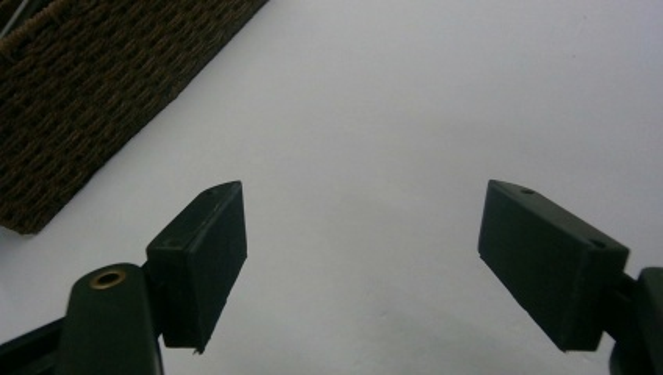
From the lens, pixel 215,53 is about 37.7 centimeters away.
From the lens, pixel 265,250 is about 21.4 centimeters away.
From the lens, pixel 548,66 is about 21.8 centimeters away.
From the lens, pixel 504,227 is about 9.2 centimeters away.
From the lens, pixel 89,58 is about 29.8 centimeters away.
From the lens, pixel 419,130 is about 22.4 centimeters away.
